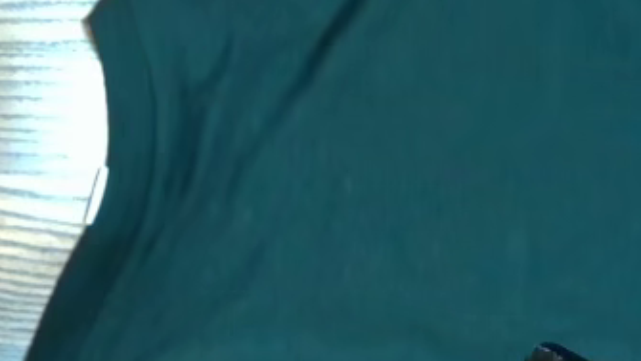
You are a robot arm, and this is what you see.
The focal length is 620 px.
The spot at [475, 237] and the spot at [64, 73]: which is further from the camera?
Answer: the spot at [475, 237]
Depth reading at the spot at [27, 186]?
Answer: about 9.8 inches
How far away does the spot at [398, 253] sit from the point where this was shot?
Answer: about 13.1 inches
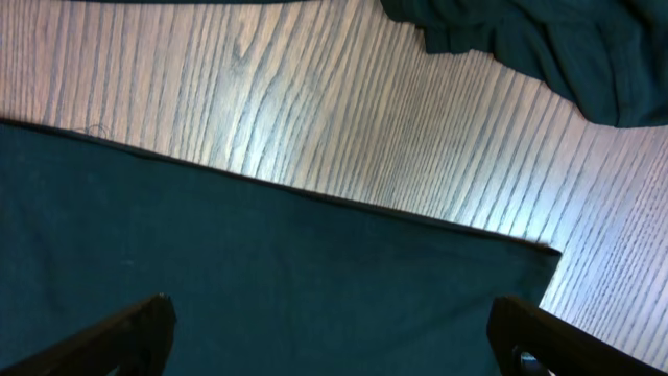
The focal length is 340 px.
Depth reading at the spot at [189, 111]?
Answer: about 8.8 inches
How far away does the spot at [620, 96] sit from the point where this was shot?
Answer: about 8.0 inches
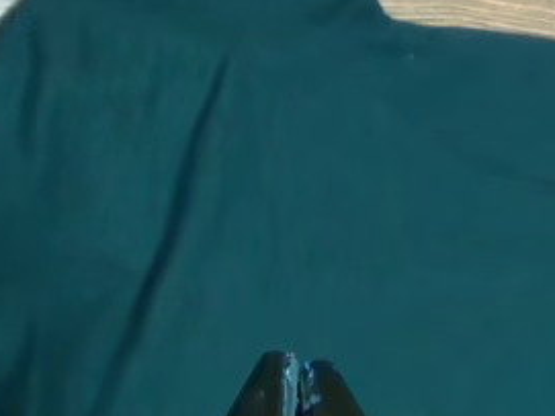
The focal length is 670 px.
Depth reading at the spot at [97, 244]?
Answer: about 12.1 inches
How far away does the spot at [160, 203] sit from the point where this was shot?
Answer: about 12.7 inches
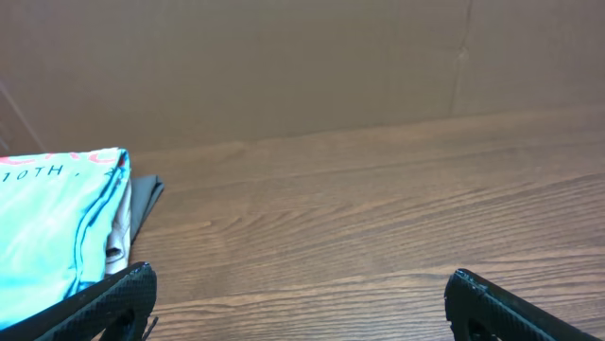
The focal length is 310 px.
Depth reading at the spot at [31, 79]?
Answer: about 20.1 inches
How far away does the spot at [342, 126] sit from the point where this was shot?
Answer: about 24.6 inches
